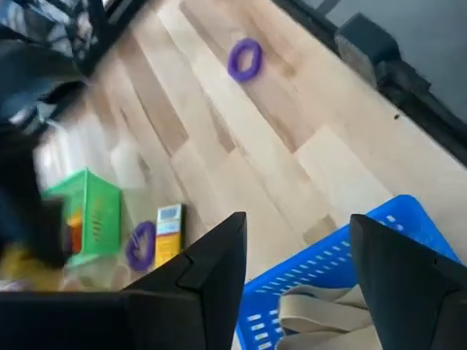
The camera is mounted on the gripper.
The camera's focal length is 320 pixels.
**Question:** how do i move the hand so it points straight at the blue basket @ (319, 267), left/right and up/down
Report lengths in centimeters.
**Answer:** right by 2.9 cm, down by 9.3 cm

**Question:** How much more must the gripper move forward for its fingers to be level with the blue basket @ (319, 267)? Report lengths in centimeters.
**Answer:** 10.7 cm

